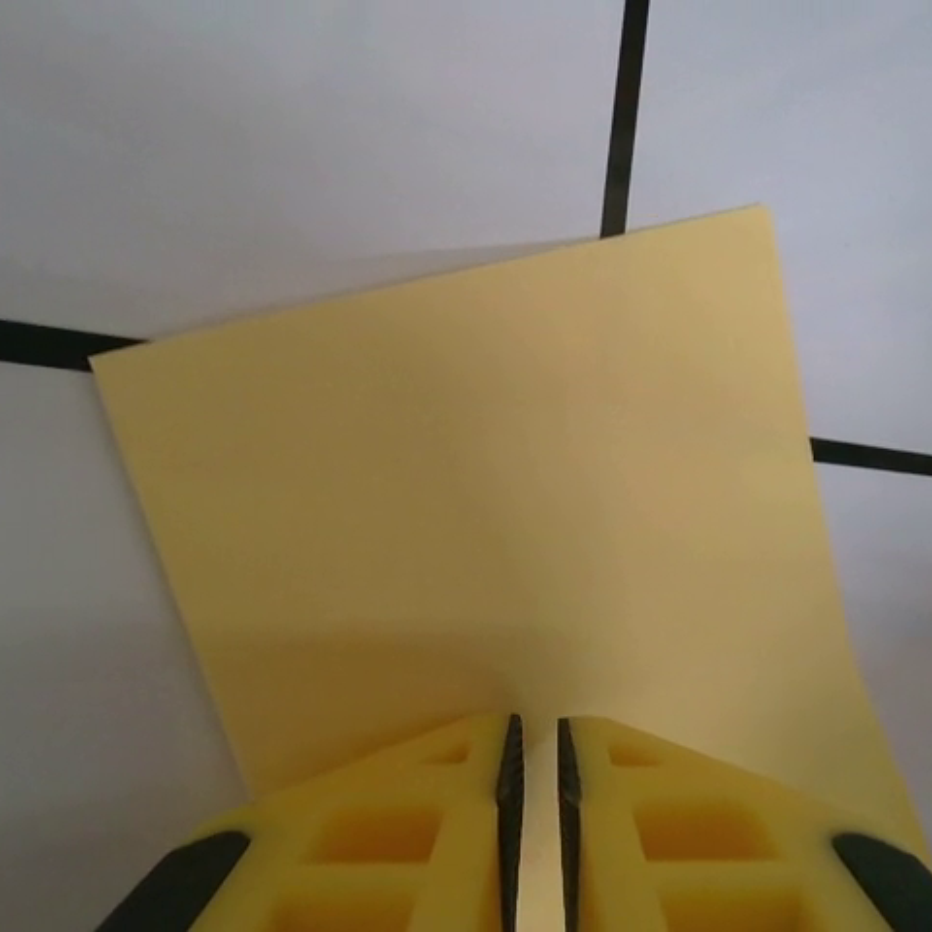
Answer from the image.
the sheet at (496, 505) distance from lens	10 centimeters
